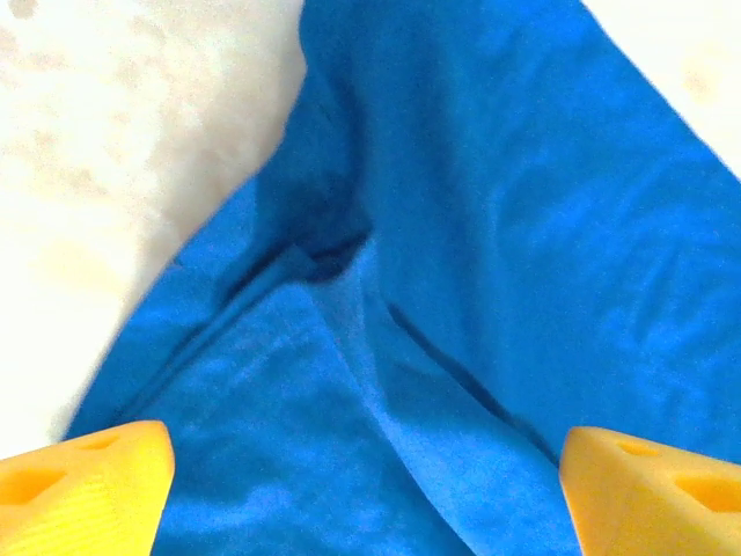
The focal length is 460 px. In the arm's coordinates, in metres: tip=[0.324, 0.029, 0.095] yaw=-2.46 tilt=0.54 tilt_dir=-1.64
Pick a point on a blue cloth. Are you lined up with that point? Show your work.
Blue cloth: at (477, 260)
Spot straight below the gripper: (285, 363)
Error right in the image ≈ 0.081 m
Error up in the image ≈ 0.037 m
Image right, in the arm's axes = (cos(yaw), sin(yaw)) = (cos(-2.46), sin(-2.46)) = (-0.777, -0.630)
Image up, in the arm's axes = (-sin(yaw), cos(yaw)) = (0.630, -0.777)
Move = error right × image right + error up × image up = 0.081 × (-0.777, -0.630) + 0.037 × (0.630, -0.777) = (-0.040, -0.080) m
Target = tip + move = (0.324, 0.029) + (-0.040, -0.080) = (0.284, -0.051) m
Distance to move = √((-0.040)² + (-0.080)²) = 0.089 m
Lined up (within 0.02 m)? 0.089 ≥ 0.02, so no
